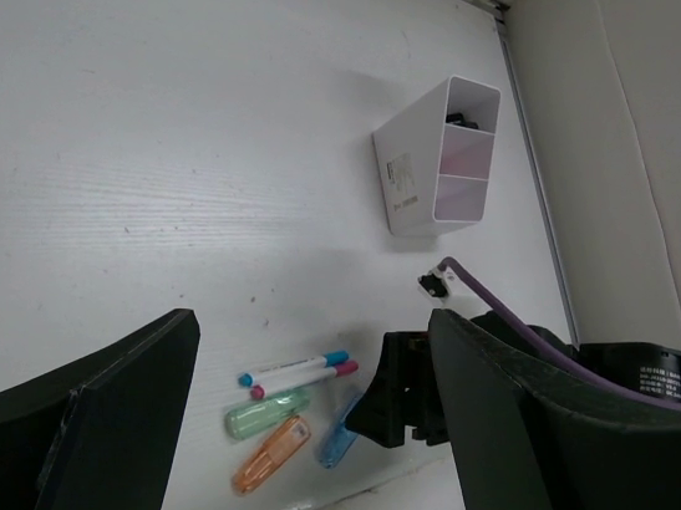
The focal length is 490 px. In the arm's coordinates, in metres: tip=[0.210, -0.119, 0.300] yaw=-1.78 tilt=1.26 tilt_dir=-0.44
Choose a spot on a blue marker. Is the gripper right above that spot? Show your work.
Blue marker: pixel (331, 358)
Going straight down, the gripper lands at: (110, 376)
Offset right in the image ≈ 0.210 m
Offset up in the image ≈ 0.024 m
Image right, in the arm's axes = (cos(yaw), sin(yaw)) = (cos(-1.78), sin(-1.78)) = (-0.208, -0.978)
Image up, in the arm's axes = (-sin(yaw), cos(yaw)) = (0.978, -0.208)
Move = offset right * image right + offset up * image up = 0.210 * (-0.208, -0.978) + 0.024 * (0.978, -0.208) = (-0.020, -0.210) m
Target = tip + move = (0.210, -0.119) + (-0.020, -0.210) = (0.190, -0.329) m
Length of the move = sqrt((-0.020)^2 + (-0.210)^2) = 0.211 m
Lined up (within 0.02 m)? 0.211 >= 0.02, so no
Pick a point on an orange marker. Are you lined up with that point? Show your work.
Orange marker: pixel (293, 433)
Going straight down, the gripper lands at: (110, 376)
Offset right in the image ≈ 0.162 m
Offset up in the image ≈ -0.047 m
Image right, in the arm's axes = (cos(yaw), sin(yaw)) = (cos(-1.78), sin(-1.78)) = (-0.208, -0.978)
Image up, in the arm's axes = (-sin(yaw), cos(yaw)) = (0.978, -0.208)
Move = offset right * image right + offset up * image up = 0.162 * (-0.208, -0.978) + (-0.047) * (0.978, -0.208) = (-0.080, -0.149) m
Target = tip + move = (0.210, -0.119) + (-0.080, -0.149) = (0.130, -0.268) m
Length of the move = sqrt((-0.080)^2 + (-0.149)^2) = 0.169 m
Lined up (within 0.02 m)? 0.169 >= 0.02, so no
